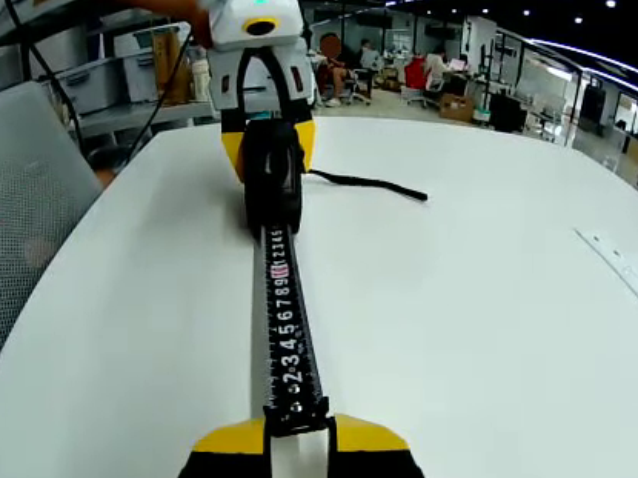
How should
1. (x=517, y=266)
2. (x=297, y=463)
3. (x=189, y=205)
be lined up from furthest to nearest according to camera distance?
(x=189, y=205) → (x=517, y=266) → (x=297, y=463)

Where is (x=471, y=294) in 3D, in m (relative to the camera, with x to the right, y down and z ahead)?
(0.111, 0.038, 0.217)

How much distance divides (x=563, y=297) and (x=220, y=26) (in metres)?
0.357

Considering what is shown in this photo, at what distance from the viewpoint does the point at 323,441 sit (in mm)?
128

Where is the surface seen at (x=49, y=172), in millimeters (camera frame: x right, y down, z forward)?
(-303, -84, 271)

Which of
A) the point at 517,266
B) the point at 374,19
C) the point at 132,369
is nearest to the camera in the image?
the point at 132,369

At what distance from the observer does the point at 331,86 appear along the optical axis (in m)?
4.109

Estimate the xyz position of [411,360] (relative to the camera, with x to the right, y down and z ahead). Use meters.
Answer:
(0.053, 0.067, 0.169)

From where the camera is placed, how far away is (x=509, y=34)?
14.390ft

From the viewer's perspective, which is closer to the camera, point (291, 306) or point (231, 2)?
point (291, 306)

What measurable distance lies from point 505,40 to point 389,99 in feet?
8.662

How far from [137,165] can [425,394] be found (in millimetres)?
454

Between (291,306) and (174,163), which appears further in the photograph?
(174,163)

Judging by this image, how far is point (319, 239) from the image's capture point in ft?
0.872

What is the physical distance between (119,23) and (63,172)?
2.195 m

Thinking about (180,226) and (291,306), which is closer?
(291,306)

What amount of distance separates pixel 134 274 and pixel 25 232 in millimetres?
153

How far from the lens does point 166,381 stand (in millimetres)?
148

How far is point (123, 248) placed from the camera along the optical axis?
0.808 ft

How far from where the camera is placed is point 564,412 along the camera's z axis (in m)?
0.130

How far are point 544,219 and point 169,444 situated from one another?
1.393 ft

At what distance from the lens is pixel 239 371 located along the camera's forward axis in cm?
15.9

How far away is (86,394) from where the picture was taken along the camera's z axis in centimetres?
13.1
